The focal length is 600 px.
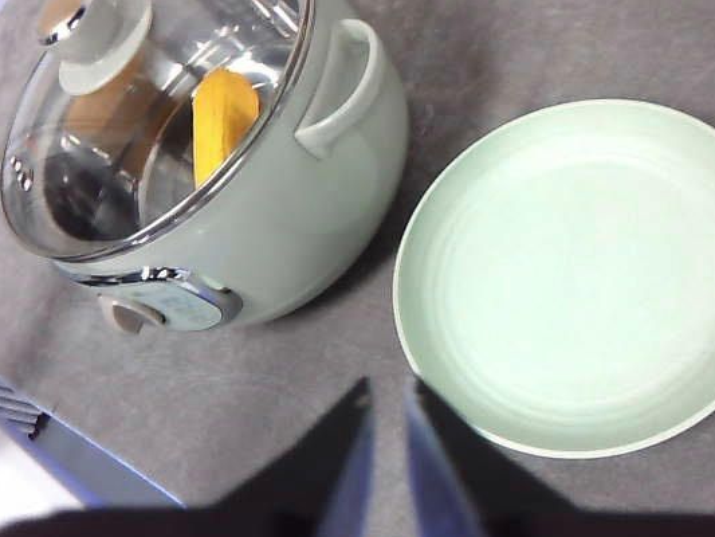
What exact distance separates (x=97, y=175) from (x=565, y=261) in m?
0.31

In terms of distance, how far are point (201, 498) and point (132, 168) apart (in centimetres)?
23.4

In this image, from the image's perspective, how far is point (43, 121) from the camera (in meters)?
0.40

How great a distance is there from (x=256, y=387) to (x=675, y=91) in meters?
0.32

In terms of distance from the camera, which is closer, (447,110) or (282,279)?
(282,279)

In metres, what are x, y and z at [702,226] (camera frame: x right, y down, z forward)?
(0.178, -0.022, 0.305)

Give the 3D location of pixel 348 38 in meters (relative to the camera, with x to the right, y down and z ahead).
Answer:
(-0.005, -0.125, 0.331)

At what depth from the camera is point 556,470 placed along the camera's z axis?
30.2cm

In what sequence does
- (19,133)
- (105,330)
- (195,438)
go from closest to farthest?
1. (19,133)
2. (195,438)
3. (105,330)

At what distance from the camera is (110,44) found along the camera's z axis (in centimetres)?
33.5

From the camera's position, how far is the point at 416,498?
0.12m

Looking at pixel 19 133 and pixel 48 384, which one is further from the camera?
pixel 48 384

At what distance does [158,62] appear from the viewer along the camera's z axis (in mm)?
447

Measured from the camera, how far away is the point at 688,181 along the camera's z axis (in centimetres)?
31.4

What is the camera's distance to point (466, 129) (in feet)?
1.35

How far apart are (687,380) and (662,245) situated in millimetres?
73

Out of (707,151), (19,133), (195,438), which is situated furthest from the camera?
(195,438)

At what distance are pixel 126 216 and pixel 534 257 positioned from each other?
0.907ft

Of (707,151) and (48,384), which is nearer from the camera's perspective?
(707,151)

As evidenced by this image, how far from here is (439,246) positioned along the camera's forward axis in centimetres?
37.6

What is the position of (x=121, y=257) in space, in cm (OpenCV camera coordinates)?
(-12.1, -0.6, 32.0)

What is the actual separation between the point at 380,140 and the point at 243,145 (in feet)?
0.30

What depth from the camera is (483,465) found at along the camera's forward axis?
9.0 centimetres
